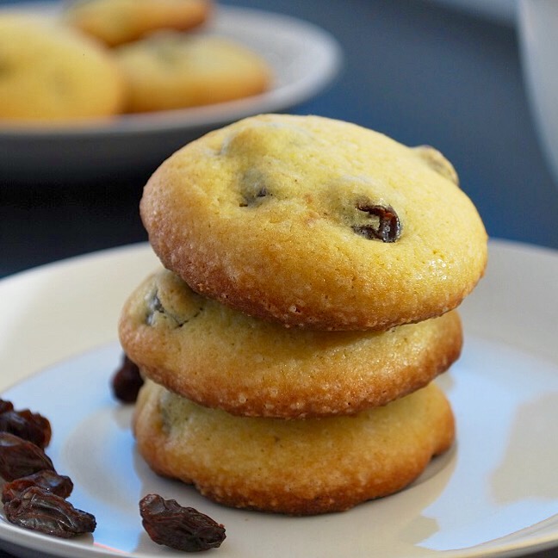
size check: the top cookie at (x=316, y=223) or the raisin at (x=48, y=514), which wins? The bigger one is the top cookie.
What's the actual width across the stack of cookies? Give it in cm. roughly 6.7 cm
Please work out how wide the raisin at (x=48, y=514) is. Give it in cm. 0.6 cm wide.
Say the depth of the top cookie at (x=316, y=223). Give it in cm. Around 25.0 cm.
